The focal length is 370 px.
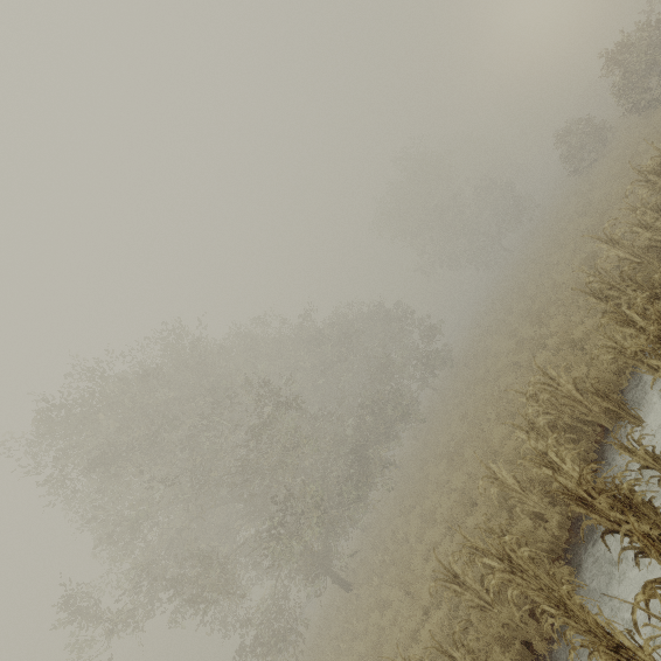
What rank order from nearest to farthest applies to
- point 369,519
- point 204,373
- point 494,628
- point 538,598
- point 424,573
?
point 538,598 < point 494,628 < point 424,573 < point 204,373 < point 369,519

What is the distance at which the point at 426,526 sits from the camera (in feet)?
44.3

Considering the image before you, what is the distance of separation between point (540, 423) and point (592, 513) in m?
2.53

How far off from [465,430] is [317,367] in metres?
12.4

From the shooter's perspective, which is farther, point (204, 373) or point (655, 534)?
point (204, 373)

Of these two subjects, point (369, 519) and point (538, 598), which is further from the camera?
point (369, 519)

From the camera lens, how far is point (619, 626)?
4938mm

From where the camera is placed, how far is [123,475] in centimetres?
1697

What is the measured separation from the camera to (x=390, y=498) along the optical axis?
24.0 metres

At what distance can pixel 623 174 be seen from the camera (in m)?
15.6

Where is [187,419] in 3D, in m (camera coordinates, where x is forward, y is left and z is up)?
(19.01, 7.12, -4.43)

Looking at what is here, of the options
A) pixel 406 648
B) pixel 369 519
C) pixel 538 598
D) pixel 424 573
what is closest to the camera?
pixel 538 598

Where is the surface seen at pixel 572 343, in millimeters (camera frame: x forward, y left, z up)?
(10553, -6992, -373)

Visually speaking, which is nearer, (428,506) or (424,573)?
(424,573)

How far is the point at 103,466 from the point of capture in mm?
16333

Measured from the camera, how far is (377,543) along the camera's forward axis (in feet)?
63.6

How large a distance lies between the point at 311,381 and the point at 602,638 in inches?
890

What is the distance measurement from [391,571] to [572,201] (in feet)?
77.3

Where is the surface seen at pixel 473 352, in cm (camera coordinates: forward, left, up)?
(2569, -997, -147)

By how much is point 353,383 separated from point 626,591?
26.3 metres

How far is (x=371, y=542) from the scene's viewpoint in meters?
21.3
